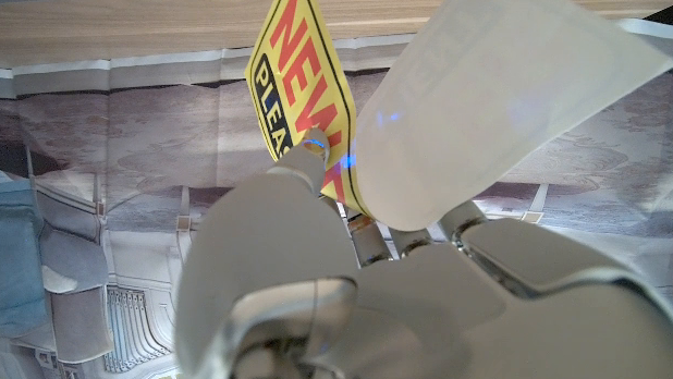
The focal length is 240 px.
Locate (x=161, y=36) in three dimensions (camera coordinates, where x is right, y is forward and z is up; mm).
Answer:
(-263, 365, 210)

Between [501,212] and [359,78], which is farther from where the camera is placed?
[501,212]

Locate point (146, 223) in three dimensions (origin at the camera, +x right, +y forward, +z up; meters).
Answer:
(-0.346, 0.433, -0.058)

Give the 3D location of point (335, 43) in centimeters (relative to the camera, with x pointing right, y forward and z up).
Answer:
(-0.2, 38.9, 21.2)

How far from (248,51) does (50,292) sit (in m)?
0.62

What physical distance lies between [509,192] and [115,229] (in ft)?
2.35

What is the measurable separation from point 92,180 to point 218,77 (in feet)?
1.00

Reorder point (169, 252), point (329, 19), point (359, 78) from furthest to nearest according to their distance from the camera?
point (169, 252), point (359, 78), point (329, 19)

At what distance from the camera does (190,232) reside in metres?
0.41

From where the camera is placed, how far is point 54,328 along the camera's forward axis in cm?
50.5

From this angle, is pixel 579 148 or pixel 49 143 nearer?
pixel 579 148

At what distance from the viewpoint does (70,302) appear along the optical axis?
0.49m

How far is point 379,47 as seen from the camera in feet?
1.25

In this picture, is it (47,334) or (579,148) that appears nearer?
(579,148)

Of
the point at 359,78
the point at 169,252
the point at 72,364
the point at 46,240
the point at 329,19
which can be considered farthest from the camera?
the point at 72,364

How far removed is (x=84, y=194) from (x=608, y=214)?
922 millimetres

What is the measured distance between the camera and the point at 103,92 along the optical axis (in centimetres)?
44.4

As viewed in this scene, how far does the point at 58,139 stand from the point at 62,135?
0.01 meters

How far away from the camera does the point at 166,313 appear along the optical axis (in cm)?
45.0

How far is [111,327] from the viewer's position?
1.578 feet

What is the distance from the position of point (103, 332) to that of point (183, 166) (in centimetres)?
38.4

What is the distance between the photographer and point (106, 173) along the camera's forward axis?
0.45 meters

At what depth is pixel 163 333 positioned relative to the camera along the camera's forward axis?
1.535 ft
